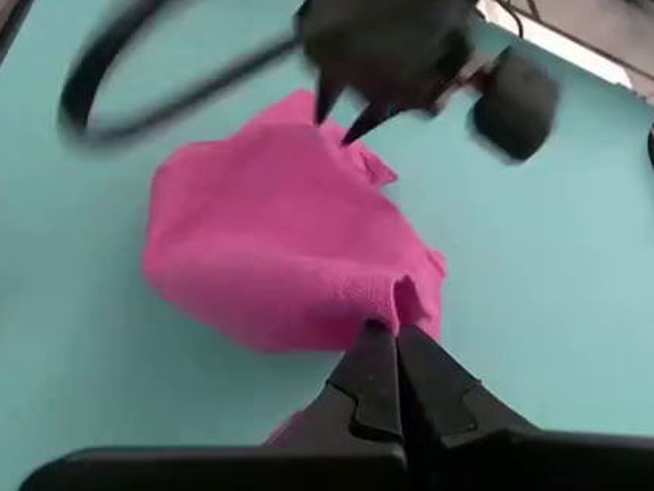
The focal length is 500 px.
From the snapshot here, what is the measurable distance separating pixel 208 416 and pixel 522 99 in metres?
0.232

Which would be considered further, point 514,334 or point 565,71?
point 565,71

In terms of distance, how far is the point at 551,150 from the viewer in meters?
0.603

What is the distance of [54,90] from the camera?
0.334 m

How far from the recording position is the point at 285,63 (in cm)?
45.1

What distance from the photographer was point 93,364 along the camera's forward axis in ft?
0.858

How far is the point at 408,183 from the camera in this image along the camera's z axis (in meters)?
0.455

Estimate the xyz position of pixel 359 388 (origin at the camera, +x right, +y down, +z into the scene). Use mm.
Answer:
(5, 21, 72)

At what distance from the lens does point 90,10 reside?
0.384m

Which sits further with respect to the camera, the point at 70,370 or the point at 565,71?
the point at 565,71

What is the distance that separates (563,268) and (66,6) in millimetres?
493

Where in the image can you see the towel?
[266,257]

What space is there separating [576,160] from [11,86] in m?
0.593

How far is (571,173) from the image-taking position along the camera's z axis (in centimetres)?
59.8

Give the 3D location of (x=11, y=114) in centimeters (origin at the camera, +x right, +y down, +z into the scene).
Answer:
(-19.6, -8.1, 31.1)

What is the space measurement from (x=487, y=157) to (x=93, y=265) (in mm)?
408

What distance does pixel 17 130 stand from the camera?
0.307 m

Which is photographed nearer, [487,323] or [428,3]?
[428,3]
